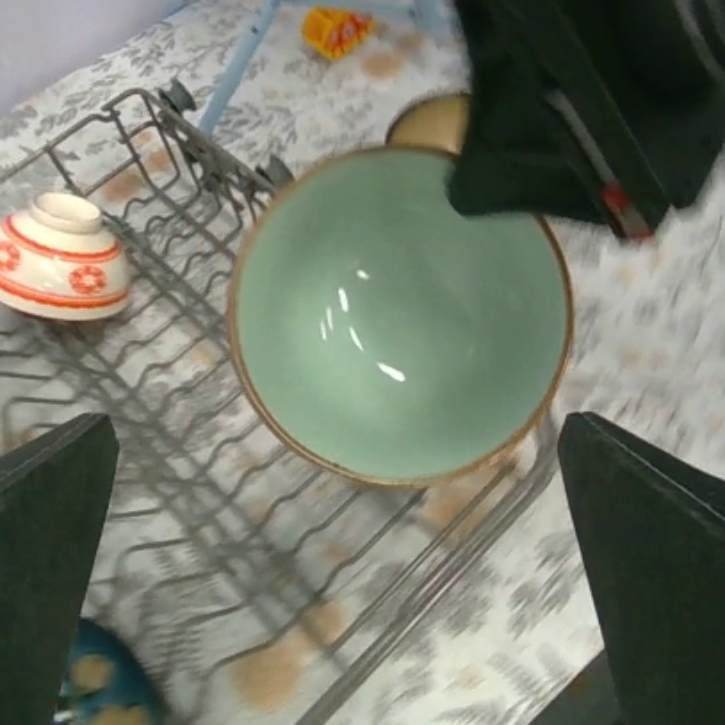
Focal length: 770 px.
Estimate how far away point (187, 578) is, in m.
0.475
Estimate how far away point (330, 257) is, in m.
0.298
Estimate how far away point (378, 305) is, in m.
0.303
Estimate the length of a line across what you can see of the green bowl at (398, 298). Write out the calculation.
Real size ≈ 12.0 cm
Edges: (259, 223), (537, 419)
Apparent size = √((537 - 259)² + (419 - 223)²) = 340 px
